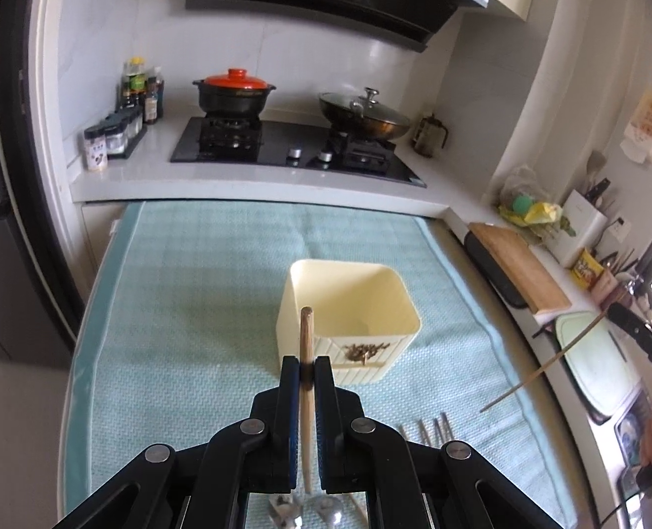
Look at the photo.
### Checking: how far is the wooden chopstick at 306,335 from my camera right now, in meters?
0.129 m

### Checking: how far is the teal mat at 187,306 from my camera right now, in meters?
0.456 m

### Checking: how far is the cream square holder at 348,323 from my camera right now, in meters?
0.484 m

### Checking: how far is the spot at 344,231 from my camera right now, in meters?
0.721 m

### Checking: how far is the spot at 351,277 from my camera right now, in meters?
0.447 m

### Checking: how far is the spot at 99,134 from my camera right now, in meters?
0.541 m

